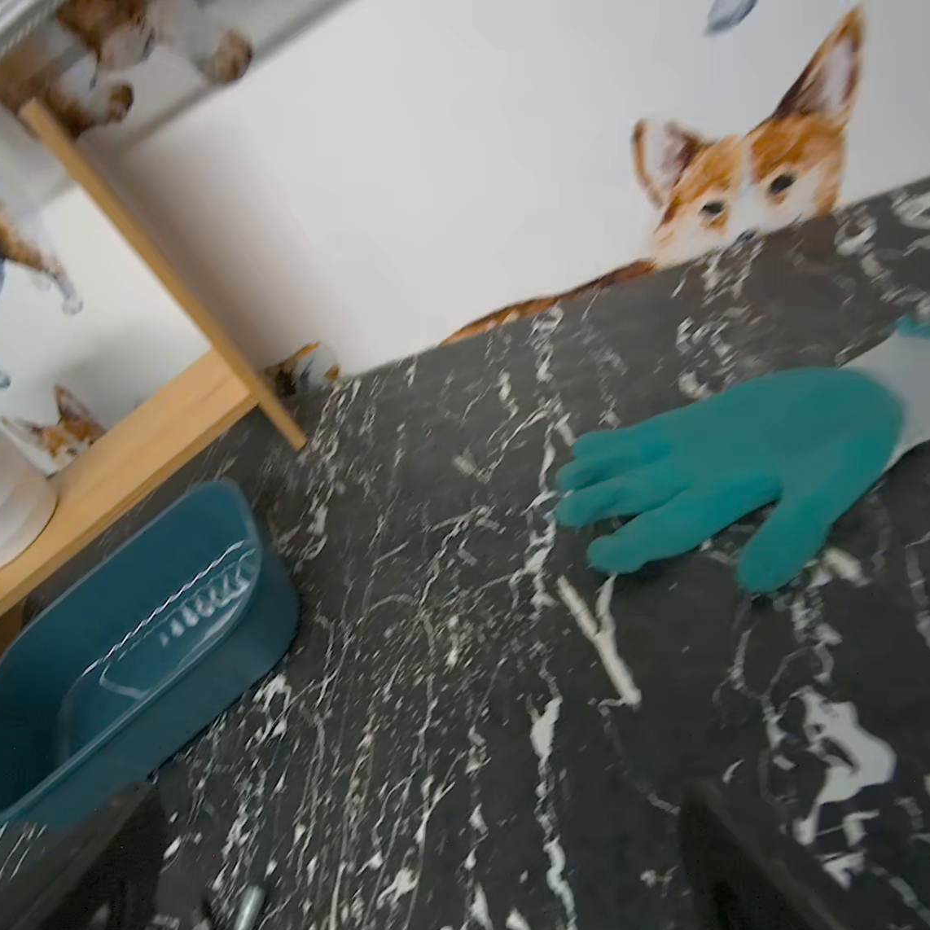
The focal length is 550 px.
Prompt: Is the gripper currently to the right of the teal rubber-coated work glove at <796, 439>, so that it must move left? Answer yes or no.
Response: no

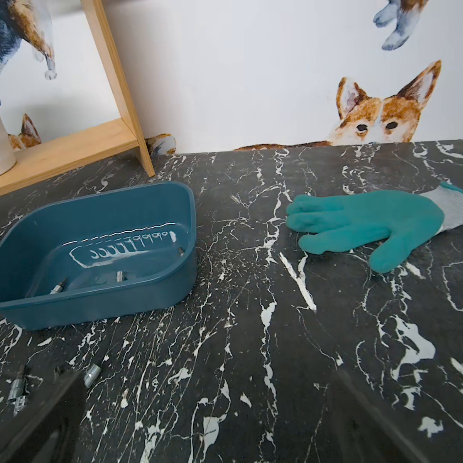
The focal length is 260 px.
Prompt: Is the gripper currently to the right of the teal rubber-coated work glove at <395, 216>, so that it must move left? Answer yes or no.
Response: no

